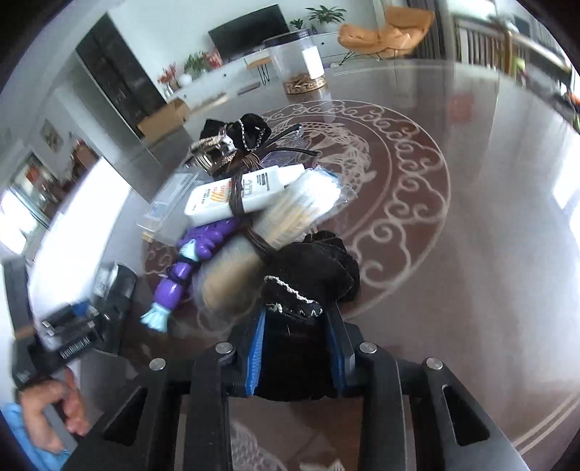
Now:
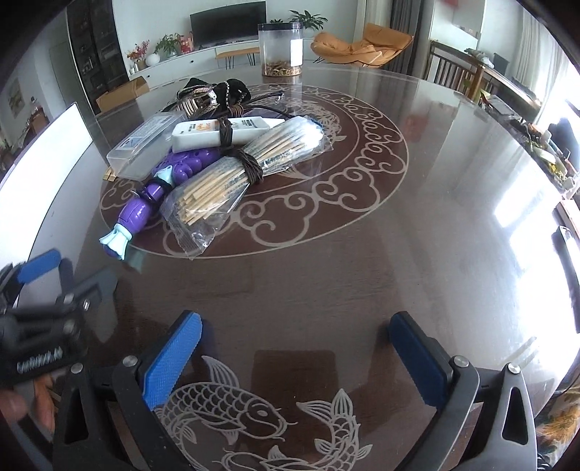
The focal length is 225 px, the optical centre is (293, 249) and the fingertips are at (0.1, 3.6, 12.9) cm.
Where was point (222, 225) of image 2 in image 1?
[246, 304]
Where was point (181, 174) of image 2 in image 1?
[202, 251]
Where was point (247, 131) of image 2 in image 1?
[257, 198]
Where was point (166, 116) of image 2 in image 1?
[185, 174]
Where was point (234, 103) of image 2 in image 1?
[252, 147]
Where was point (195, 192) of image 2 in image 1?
[213, 281]
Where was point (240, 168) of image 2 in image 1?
[251, 252]
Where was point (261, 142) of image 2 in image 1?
[270, 215]
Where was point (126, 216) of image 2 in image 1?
[160, 296]
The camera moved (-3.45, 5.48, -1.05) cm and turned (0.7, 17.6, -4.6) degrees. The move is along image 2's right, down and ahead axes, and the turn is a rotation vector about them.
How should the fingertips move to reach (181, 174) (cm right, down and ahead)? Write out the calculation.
Match in image 1: (202, 251)
Lens distortion: too large to triangulate
Estimated depth ≈ 15.6 cm
Right of the camera ≈ -9.0 cm
Down from the camera ≈ -6.0 cm
Offset = (right, down, depth) - fingertips = (-9.0, -6.0, 15.6) - (0.1, 3.6, 12.9) = (-9.1, -9.6, 2.7) cm
If I closed now, would that point be between the fingertips? no
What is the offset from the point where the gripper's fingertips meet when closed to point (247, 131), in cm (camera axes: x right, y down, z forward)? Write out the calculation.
Match in image 1: (257, 198)
Lens distortion: too large to triangulate
Estimated depth ≈ 16.7 cm
Right of the camera ≈ -3.9 cm
Down from the camera ≈ -9.9 cm
Offset = (right, down, depth) - fingertips = (-3.9, -9.9, 16.7) - (0.1, 3.6, 12.9) = (-4.0, -13.5, 3.8) cm
If I closed now, would that point be between the fingertips? no
